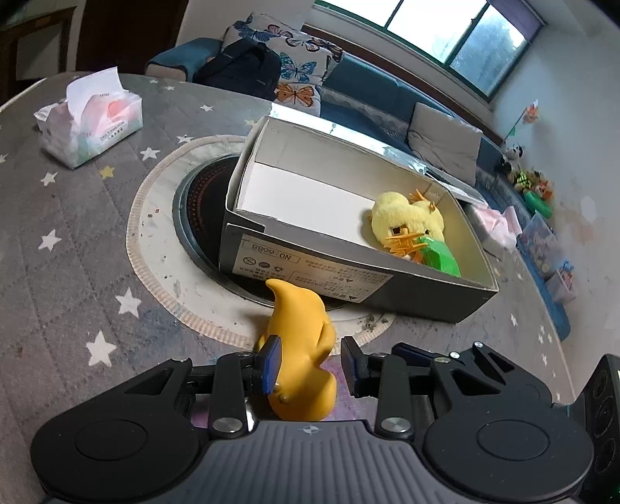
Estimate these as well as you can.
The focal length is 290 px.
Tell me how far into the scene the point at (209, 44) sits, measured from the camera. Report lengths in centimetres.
approximately 108.2 centimetres
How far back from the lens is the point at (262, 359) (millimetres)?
approximately 108 millimetres
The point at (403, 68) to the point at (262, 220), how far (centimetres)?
approximately 253.9 centimetres
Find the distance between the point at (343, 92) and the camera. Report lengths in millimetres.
approximately 1572 millimetres
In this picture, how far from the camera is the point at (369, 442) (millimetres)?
approximately 55 millimetres
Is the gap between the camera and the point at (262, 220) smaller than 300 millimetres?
yes
